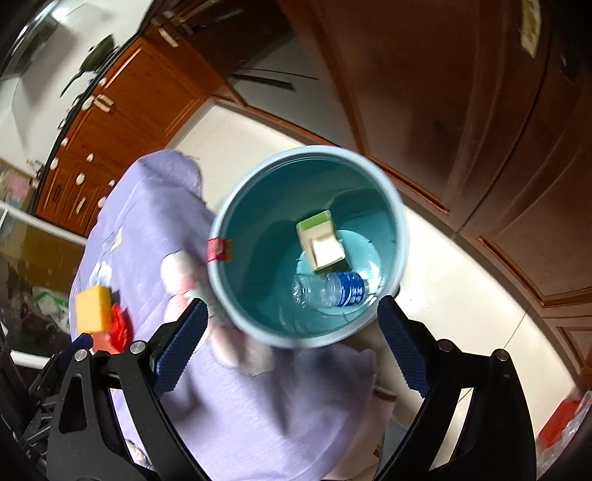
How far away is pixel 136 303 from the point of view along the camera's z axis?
0.243 m

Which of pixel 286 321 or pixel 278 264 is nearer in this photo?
pixel 286 321

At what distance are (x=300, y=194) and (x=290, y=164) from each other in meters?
0.073

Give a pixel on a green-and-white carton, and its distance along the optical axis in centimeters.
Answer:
(319, 240), 38.8 centimeters

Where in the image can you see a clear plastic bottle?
(329, 294)

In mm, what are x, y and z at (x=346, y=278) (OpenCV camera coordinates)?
(91, 67, 377)

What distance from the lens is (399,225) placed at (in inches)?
7.84

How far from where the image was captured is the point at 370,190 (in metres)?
0.254

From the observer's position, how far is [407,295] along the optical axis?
1.797ft

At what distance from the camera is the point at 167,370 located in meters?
0.065

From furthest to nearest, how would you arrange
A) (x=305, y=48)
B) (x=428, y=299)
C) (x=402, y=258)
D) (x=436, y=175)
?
(x=428, y=299) > (x=436, y=175) > (x=305, y=48) > (x=402, y=258)

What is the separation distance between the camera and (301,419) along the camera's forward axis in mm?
157

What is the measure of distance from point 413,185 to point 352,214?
21.7 centimetres

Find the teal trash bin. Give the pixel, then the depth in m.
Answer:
[401,229], 0.197 m

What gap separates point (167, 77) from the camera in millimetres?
907

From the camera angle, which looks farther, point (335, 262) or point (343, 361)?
point (335, 262)

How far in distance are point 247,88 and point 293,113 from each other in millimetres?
241

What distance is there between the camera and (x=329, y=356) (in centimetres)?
25.1

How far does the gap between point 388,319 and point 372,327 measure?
541 mm

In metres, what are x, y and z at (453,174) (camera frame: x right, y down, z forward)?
(0.283, -0.113, 0.320)
